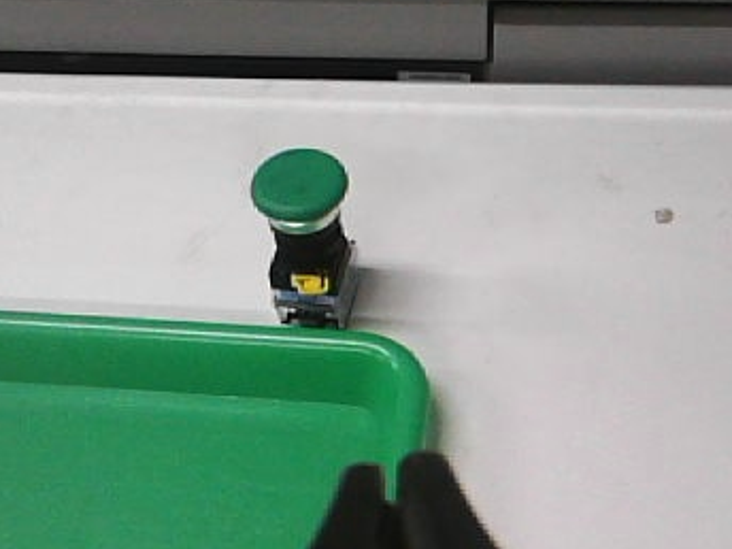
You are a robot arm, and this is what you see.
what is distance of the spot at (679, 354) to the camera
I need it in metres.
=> It's about 0.433 m away.
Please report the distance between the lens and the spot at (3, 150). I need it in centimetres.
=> I'd say 54.7 cm.
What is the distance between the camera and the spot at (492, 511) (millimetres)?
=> It's roughly 394 mm from the lens.
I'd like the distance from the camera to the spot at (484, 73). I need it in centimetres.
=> It's roughly 56.2 cm from the lens.
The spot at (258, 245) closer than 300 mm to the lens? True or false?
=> False.
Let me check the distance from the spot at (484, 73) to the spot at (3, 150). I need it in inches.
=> They're about 10.1 in apart.
